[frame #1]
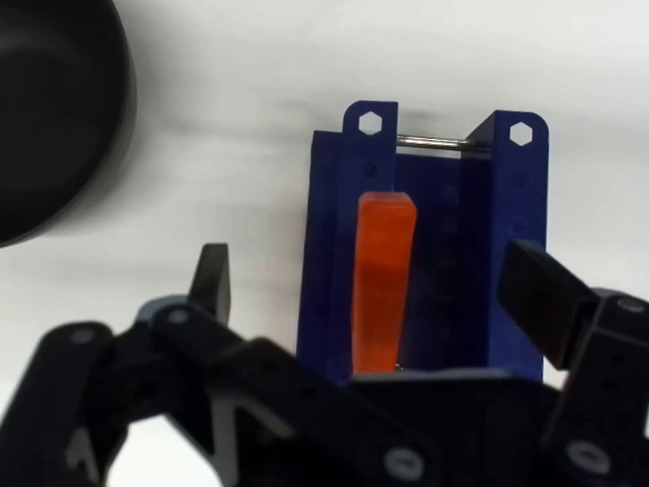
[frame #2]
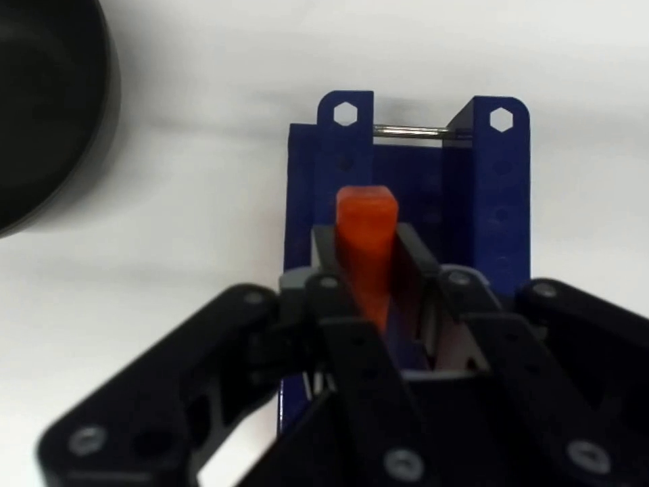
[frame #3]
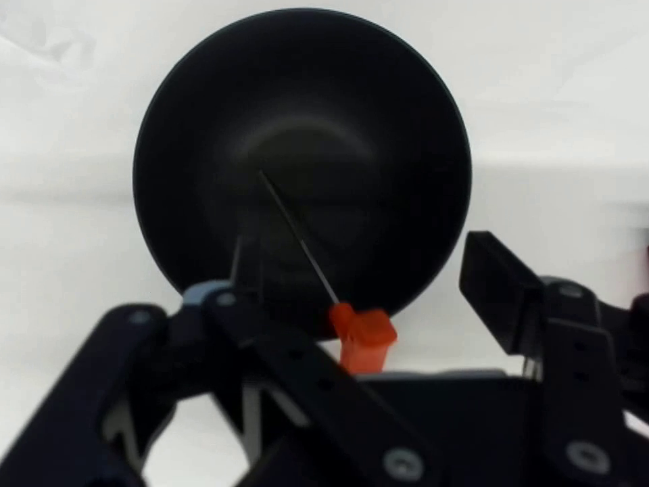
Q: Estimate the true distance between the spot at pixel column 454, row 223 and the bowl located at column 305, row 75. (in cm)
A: 14 cm
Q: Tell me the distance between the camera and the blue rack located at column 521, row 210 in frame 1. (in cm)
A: 23 cm
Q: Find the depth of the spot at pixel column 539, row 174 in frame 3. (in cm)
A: 32 cm
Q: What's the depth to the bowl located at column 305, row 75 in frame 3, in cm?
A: 32 cm
